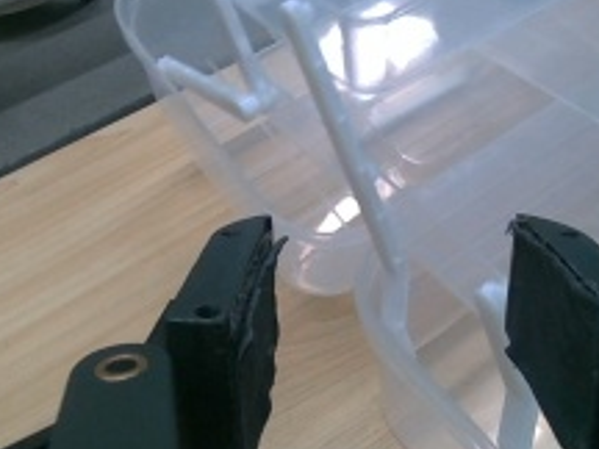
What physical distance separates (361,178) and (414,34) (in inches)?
1.78

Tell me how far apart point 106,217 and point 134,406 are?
1.153 ft

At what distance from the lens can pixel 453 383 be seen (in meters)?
0.29

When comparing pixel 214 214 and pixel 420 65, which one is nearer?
pixel 420 65

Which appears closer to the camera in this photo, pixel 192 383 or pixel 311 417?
pixel 192 383

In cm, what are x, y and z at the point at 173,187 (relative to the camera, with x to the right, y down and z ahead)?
(-8.3, -2.5, 40.8)

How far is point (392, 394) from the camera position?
0.26m

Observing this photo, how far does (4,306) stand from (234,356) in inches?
13.14

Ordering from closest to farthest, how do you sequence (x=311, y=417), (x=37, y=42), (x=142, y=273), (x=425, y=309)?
1. (x=311, y=417)
2. (x=425, y=309)
3. (x=142, y=273)
4. (x=37, y=42)

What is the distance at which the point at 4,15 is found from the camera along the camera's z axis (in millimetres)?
1745

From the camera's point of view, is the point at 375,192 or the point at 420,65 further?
the point at 375,192

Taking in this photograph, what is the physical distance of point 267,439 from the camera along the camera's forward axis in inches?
11.39

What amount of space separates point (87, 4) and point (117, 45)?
0.856ft

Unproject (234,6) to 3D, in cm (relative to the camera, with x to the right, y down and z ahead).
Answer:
(-2.2, -7.4, 20.8)

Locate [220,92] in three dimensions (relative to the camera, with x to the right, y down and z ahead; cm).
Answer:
(-3.0, -5.1, 23.7)

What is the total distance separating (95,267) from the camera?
0.37m

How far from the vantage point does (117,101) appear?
57.71 inches

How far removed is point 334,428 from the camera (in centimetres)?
28.8

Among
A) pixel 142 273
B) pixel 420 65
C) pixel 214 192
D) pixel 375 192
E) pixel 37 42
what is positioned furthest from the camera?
pixel 37 42

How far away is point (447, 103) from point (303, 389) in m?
0.23

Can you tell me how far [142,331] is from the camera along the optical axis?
0.34m

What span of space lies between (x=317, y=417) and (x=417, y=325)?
0.233 feet

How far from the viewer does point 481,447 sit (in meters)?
0.18
